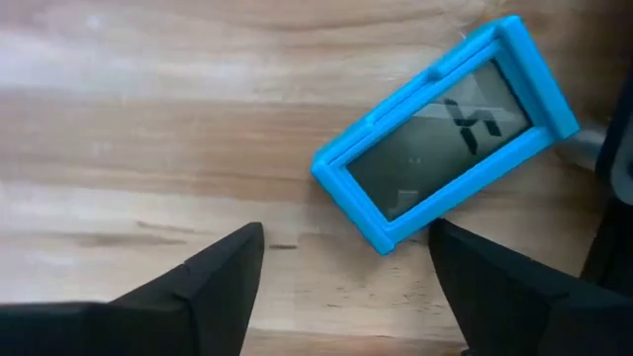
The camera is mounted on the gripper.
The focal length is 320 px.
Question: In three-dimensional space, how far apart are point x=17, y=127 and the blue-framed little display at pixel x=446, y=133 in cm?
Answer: approx 13.0cm

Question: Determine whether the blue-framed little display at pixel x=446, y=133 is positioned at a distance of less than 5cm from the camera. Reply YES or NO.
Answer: NO

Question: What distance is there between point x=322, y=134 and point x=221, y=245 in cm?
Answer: Around 4.3cm.

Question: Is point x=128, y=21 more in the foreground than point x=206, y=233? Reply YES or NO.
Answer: YES

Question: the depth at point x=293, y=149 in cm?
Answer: Somewhere near 9.8cm.

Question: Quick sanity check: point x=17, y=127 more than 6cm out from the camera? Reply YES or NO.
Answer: YES

